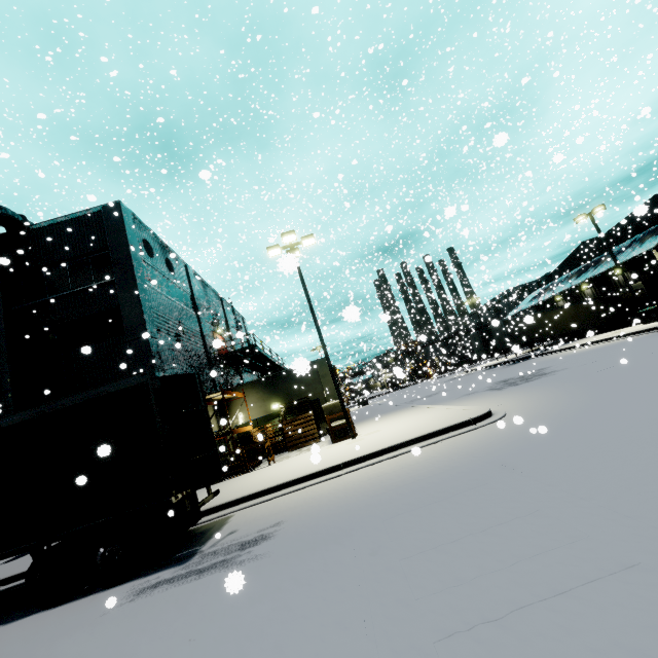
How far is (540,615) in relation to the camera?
8.46ft

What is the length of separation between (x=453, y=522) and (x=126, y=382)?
6970 millimetres

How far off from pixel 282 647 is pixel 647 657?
2.89 metres

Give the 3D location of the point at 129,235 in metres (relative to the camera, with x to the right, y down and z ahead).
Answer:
(-10.28, -4.78, 16.91)

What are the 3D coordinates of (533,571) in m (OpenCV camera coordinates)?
(1.92, 2.28, 3.10)

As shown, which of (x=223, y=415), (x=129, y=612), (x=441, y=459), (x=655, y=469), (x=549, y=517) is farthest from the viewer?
(x=223, y=415)

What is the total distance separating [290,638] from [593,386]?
1143 centimetres

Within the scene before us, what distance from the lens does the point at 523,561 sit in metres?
3.26

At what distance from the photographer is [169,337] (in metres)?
18.2

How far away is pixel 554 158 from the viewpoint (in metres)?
6.69

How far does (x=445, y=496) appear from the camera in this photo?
558 centimetres

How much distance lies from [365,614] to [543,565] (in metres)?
1.78

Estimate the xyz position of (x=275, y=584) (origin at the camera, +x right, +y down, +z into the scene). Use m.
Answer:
(-0.73, 3.48, 4.48)

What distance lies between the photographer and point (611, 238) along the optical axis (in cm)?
3581

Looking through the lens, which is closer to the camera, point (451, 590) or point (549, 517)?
point (451, 590)

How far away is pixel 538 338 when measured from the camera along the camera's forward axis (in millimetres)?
33094

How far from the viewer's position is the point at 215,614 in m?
4.21

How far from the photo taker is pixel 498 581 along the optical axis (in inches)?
123

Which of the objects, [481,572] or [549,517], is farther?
[549,517]

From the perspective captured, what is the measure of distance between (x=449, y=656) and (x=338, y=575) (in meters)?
1.96

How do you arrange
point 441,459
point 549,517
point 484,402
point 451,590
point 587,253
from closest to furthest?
point 451,590 < point 549,517 < point 441,459 < point 484,402 < point 587,253

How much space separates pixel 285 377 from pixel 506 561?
20.4 metres

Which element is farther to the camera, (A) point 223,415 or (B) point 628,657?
(A) point 223,415
